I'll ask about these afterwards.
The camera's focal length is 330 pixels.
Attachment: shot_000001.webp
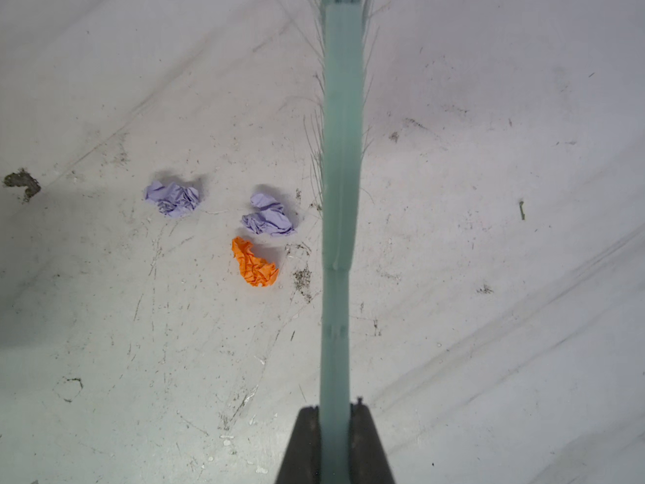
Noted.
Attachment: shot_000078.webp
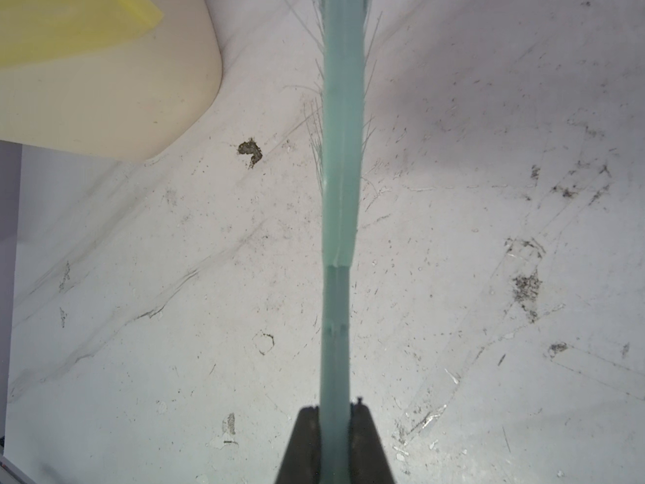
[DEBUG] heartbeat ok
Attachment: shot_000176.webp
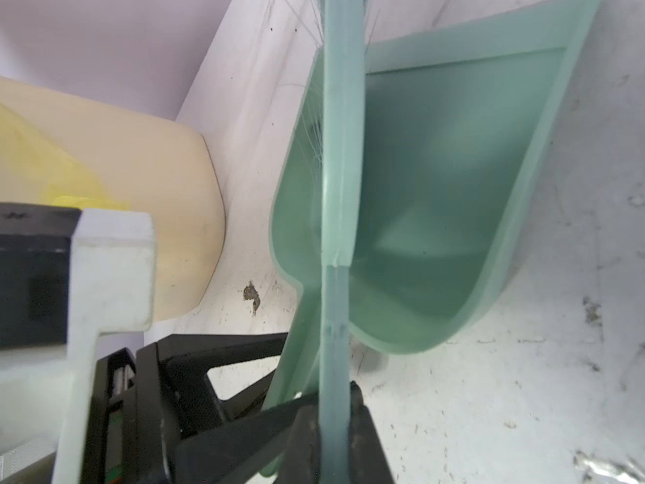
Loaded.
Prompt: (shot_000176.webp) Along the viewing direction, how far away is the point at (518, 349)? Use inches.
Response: It's roughly 5 in from the lens.

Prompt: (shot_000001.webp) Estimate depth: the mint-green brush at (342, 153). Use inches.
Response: Maybe 3 in.

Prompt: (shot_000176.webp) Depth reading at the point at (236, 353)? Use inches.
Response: 7 in from the camera.

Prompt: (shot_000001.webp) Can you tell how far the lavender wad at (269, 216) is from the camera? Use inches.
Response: 11 in, roughly.

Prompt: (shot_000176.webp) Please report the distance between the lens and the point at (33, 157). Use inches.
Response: Somewhere near 9 in.

